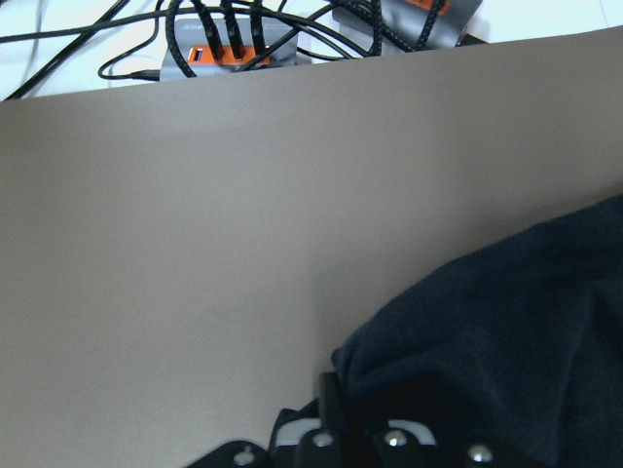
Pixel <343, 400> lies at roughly 0.143 meters from the camera.
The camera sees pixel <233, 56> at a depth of 0.301 meters.
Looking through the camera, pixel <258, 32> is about 0.296 meters away.
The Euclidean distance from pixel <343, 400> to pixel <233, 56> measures 0.241 meters.
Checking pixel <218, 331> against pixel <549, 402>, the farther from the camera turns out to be pixel <218, 331>.
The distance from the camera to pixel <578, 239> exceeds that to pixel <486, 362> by 0.029 meters.
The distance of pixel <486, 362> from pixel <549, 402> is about 0.033 meters.
